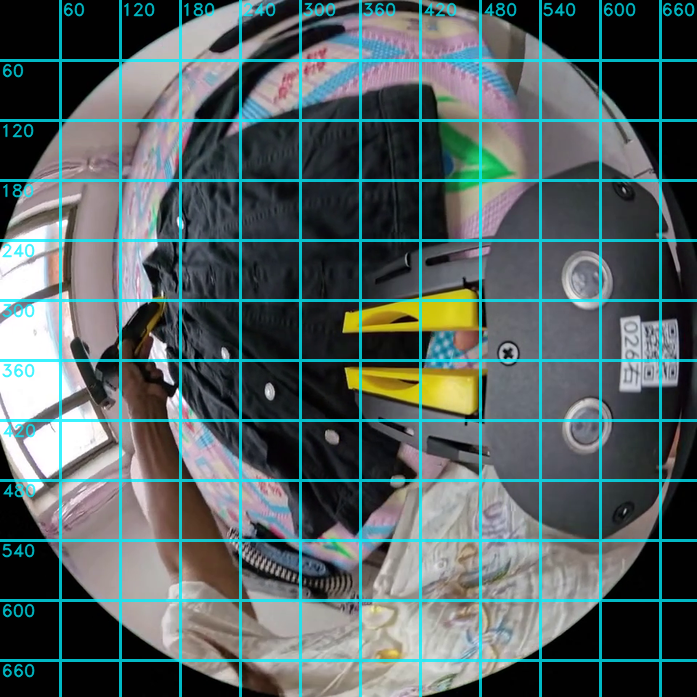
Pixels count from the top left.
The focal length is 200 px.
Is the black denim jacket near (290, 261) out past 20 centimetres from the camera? yes
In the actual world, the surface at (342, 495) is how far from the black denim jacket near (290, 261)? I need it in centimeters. Best guess: 45.1 centimetres.
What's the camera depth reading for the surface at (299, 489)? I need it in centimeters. Estimated at 38.6 centimetres.
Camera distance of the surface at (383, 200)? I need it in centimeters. Close to 20.9 centimetres.
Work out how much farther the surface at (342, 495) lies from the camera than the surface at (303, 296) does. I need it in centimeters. My estimate is 7.8 centimetres.
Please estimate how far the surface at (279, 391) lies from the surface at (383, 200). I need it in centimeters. The distance is about 34.1 centimetres.
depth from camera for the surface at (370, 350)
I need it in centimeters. Maybe 27.5 centimetres.
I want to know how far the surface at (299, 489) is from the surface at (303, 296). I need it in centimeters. It comes to 41.0 centimetres.
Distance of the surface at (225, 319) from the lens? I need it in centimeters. It's roughly 36.3 centimetres from the lens.
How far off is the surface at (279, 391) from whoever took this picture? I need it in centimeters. The depth is 35.0 centimetres.
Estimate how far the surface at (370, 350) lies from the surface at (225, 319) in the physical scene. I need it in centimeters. Best guess: 30.2 centimetres.
